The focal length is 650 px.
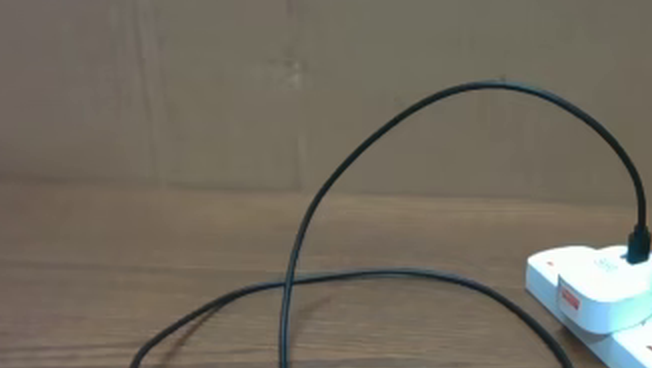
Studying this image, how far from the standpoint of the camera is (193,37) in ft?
2.060

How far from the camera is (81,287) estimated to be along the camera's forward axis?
507 mm

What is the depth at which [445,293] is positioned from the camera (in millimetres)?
460

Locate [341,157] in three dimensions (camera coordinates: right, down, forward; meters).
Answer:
(0.016, -0.026, 0.635)

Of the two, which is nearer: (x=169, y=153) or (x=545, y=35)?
(x=545, y=35)

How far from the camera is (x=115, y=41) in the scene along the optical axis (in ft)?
2.125

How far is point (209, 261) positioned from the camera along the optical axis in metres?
0.530

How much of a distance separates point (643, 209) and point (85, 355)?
0.359 meters

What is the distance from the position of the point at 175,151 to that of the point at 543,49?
0.367 meters

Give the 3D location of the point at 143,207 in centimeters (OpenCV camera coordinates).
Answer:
(-16.8, 2.2, 63.6)

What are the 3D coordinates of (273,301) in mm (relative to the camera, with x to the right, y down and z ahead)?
(-36, 84, 469)

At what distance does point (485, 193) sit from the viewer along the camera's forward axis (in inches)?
24.19

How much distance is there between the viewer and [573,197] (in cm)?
59.5

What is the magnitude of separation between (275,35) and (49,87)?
23.7 centimetres

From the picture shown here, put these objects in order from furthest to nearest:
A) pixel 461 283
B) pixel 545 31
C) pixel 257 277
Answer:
pixel 545 31 → pixel 257 277 → pixel 461 283

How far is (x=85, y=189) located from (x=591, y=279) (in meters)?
0.508

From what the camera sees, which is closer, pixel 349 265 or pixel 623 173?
pixel 349 265

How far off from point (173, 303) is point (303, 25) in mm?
273

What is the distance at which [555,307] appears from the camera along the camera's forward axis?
1.349 ft

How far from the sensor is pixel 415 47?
0.582 meters

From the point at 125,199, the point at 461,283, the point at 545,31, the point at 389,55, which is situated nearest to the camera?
the point at 461,283

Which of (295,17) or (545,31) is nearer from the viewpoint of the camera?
(545,31)

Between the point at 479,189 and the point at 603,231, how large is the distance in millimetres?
127
